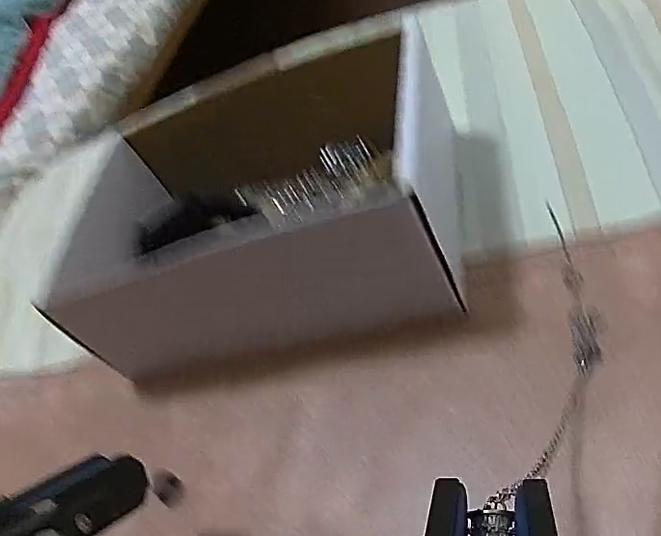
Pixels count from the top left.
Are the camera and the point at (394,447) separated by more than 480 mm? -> No.
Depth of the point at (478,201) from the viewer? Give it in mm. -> Around 265 mm.
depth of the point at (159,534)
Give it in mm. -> Around 231 mm.
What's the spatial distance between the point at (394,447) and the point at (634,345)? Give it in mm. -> Around 95 mm.
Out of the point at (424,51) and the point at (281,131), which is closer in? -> The point at (424,51).
